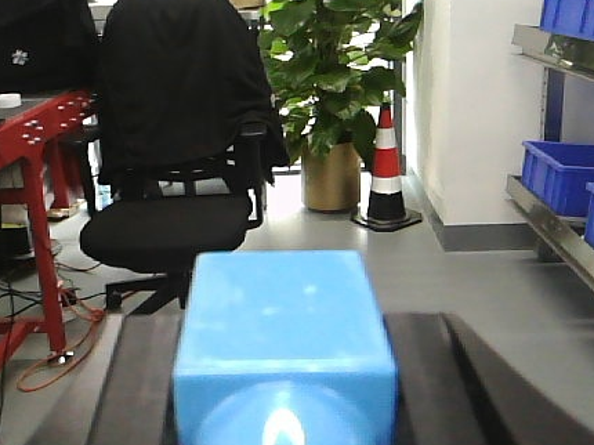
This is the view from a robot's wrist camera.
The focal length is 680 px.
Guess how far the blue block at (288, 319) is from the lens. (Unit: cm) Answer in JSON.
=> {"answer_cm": 9}
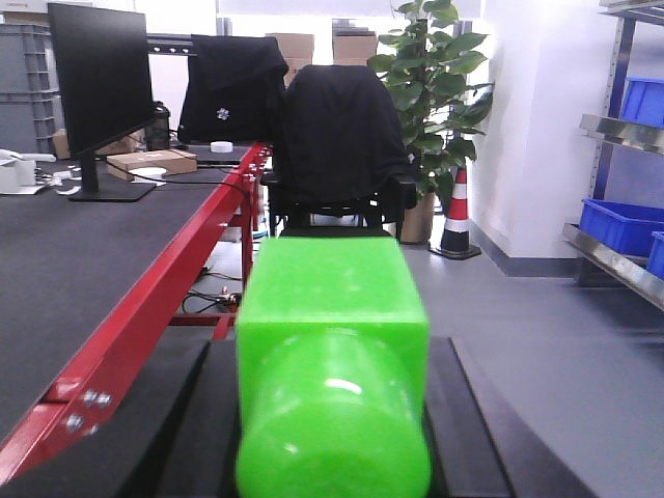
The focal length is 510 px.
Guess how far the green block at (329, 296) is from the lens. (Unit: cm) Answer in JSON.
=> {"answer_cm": 9}
